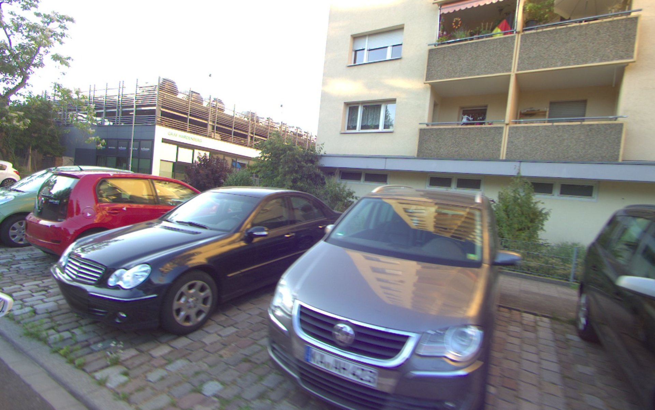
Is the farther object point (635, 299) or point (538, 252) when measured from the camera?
point (538, 252)

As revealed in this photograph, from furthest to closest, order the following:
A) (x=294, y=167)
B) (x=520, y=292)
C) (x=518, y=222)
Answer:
(x=294, y=167), (x=518, y=222), (x=520, y=292)

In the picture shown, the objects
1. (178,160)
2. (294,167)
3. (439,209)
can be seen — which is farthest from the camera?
(178,160)

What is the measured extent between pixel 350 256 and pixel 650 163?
10.6 metres

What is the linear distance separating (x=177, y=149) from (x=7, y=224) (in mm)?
26694

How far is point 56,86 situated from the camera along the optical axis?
911 inches

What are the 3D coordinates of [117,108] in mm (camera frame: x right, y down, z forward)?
(-23587, -11285, 37496)

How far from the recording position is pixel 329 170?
1500 centimetres

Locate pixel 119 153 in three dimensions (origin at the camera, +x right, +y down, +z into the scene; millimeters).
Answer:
(-19532, -5397, 31453)

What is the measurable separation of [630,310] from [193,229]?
167 inches

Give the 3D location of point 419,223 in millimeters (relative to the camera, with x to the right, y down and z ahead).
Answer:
(985, 98, 3652)

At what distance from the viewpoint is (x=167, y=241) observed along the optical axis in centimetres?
356

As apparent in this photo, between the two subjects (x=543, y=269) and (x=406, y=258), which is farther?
(x=543, y=269)

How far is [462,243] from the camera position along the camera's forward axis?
395 centimetres

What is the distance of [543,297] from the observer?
18.7 ft

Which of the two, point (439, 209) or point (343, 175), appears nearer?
point (439, 209)

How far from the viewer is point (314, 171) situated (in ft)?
45.1

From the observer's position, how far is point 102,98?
33588 millimetres

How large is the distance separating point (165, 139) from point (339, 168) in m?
22.2

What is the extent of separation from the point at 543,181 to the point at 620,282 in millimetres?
8980

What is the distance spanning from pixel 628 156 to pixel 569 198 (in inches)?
67.8

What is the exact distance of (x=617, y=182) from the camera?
949 cm

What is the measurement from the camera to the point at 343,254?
304cm
